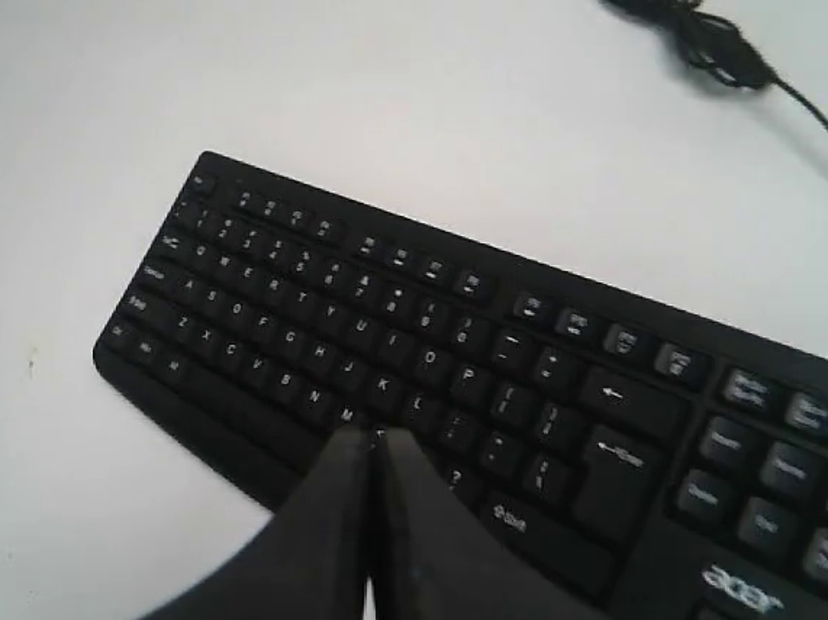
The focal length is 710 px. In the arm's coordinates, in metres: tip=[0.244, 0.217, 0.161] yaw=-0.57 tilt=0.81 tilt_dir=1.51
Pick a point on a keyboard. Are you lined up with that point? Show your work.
Keyboard: pixel (635, 442)
Spot straight below the gripper: (563, 547)
Error right in the picture ≈ 0.028 m
Error up in the picture ≈ 0.034 m
Picture right, in the arm's axes = (cos(yaw), sin(yaw)) = (cos(-0.57), sin(-0.57)) = (0.842, -0.540)
Picture up, in the arm's axes = (-sin(yaw), cos(yaw)) = (0.540, 0.842)
Move = error right × picture right + error up × picture up = 0.028 × (0.842, -0.540) + 0.034 × (0.540, 0.842) = (0.042, 0.014) m
Goal = tip + move = (0.244, 0.217) + (0.042, 0.014) = (0.286, 0.231) m
Length of the move = √(0.042² + 0.014²) = 0.044 m
Lined up (within 0.02 m)? 0.044 ≥ 0.02, so no
